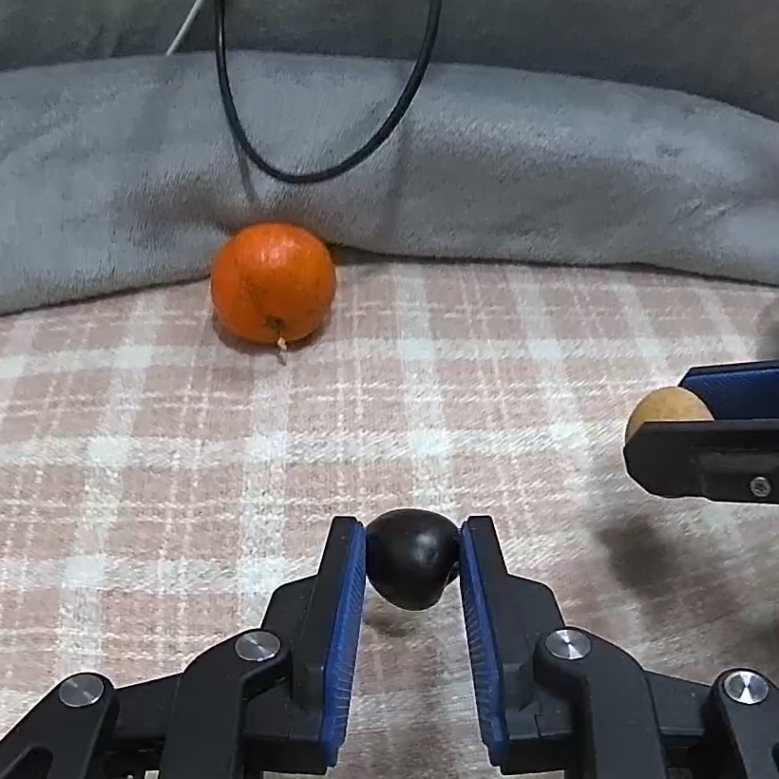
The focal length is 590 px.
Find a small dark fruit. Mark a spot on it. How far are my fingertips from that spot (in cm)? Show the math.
Where the fingertips would meet: pixel (410, 536), depth ≈ 13.1 cm
Small dark fruit: pixel (410, 570), depth ≈ 11.8 cm
Ahead = object depth − fingertip depth = 11.8 − 13.1 = -1.3 cm
Right of the fingertips ≈ 0.0 cm
Down from the fingertips ≈ 0.4 cm
Distance = √(ahead² + right² + down²) = √((-1.3)² + 0.0² + 0.4²) = 1.4 cm
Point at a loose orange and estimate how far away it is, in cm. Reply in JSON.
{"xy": [275, 282], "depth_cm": 17.3}
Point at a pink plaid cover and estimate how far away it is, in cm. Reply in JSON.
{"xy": [44, 476], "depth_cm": 14.7}
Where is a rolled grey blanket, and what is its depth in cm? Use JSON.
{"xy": [518, 180], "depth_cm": 21.3}
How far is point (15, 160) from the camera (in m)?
0.171
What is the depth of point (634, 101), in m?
0.222
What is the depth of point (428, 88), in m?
0.196
